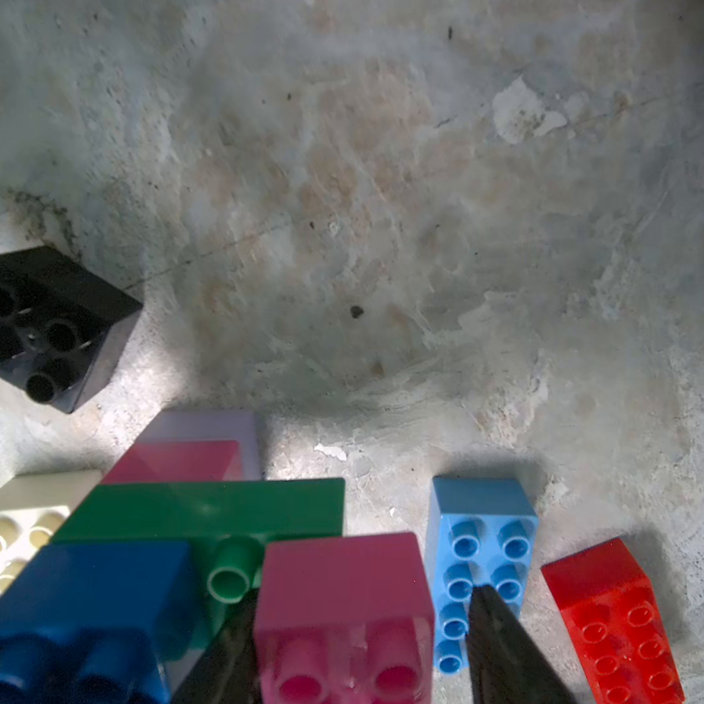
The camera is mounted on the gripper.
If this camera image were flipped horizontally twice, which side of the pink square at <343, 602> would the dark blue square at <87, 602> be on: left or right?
left
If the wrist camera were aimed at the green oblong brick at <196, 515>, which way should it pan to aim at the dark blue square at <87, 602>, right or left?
left
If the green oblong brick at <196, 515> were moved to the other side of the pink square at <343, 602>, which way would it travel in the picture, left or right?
right
